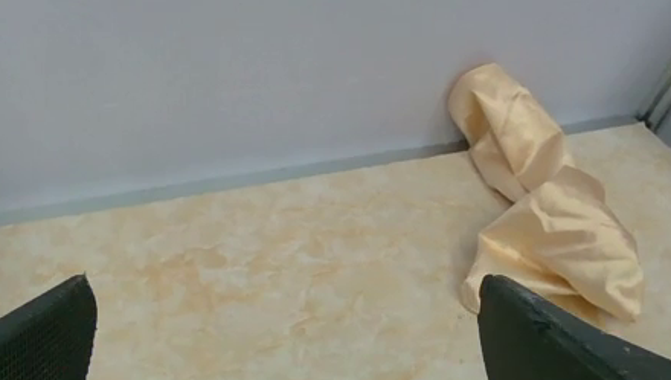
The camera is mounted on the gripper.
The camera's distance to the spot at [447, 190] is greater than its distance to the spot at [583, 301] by 106 millimetres.
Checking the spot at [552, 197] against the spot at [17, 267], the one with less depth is the spot at [17, 267].
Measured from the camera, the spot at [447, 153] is 787 millimetres away.
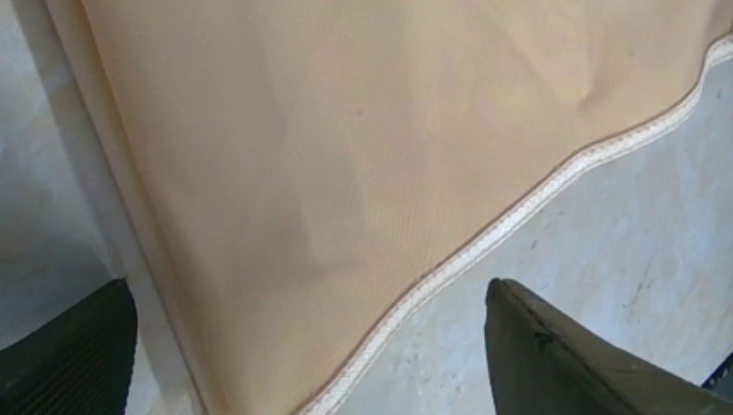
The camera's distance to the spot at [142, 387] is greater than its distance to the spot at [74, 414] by 52 millimetres.
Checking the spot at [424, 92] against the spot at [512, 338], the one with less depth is the spot at [512, 338].
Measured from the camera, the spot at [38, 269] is 136 millimetres away.
